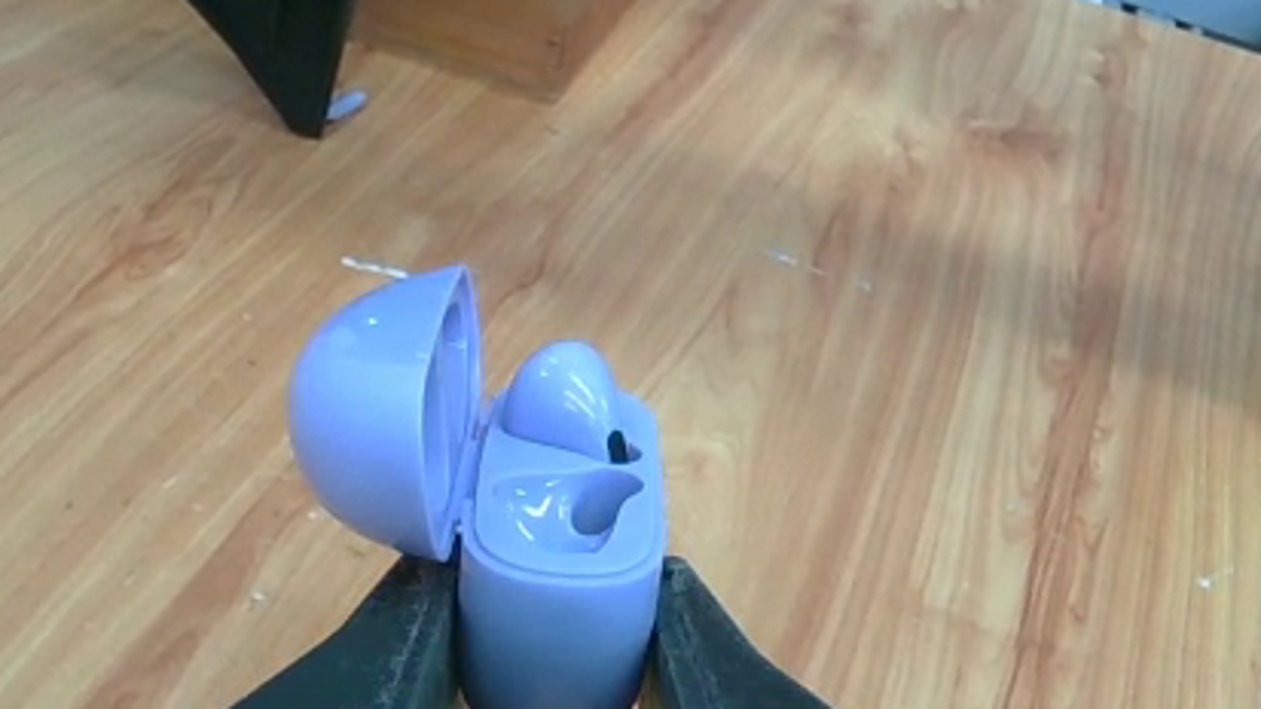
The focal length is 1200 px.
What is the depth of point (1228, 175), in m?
0.510
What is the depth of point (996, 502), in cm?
36.4
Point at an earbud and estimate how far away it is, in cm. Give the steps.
Location: (563, 389)
Opposite edges: (515, 380), (615, 408)
Span in pixels = √((615 − 515)² + (408 − 380)²) = 104 px
Real span ≈ 1.2 cm
Distance from the camera = focal length × real span ÷ span in pixels = 1200 × 1.2 ÷ 104 = 13.8 cm
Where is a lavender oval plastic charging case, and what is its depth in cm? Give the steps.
Location: (407, 456)
Opposite edges: (367, 294), (642, 672)
Span in pixels = √((642 − 367)² + (672 − 294)²) = 467 px
Real span ≈ 4.7 cm
Distance from the camera = focal length × real span ÷ span in pixels = 1200 × 4.7 ÷ 467 = 12.1 cm
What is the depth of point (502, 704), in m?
0.117
